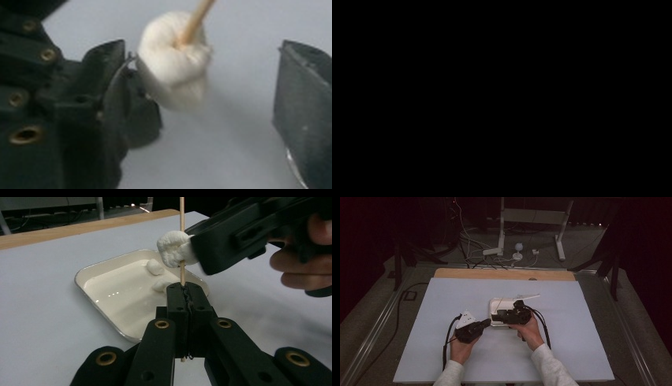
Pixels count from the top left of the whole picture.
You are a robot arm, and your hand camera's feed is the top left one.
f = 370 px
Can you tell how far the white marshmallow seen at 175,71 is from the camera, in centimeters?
10.2cm.
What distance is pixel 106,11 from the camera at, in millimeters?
386mm.
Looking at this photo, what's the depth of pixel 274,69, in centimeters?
24.0cm.
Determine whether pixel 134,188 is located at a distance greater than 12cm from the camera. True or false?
True.
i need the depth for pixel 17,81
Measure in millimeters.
153mm.
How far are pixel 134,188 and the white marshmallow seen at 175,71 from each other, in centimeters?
16.2cm.
